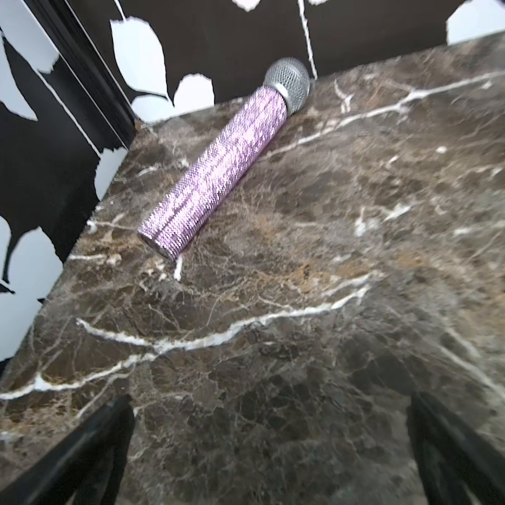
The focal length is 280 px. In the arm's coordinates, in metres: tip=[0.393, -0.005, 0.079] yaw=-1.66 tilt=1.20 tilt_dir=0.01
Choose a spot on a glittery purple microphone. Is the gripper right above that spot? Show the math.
Glittery purple microphone: at (219, 171)
Going straight down, the gripper lands at: (298, 439)
Offset right in the picture ~ -0.048 m
Offset up in the picture ~ 0.180 m
Picture right, in the arm's axes = (cos(yaw), sin(yaw)) = (cos(-1.66), sin(-1.66)) = (-0.089, -0.996)
Picture up, in the arm's axes = (-sin(yaw), cos(yaw)) = (0.996, -0.089)
Move = offset right * picture right + offset up * picture up = -0.048 * (-0.089, -0.996) + 0.180 * (0.996, -0.089) = (0.184, 0.032) m
Target = tip + move = (0.393, -0.005) + (0.184, 0.032) = (0.577, 0.027) m
Length of the move = sqrt(0.184**2 + 0.032**2) = 0.187 m
Lined up (within 0.02 m)? 0.187 >= 0.02, so no
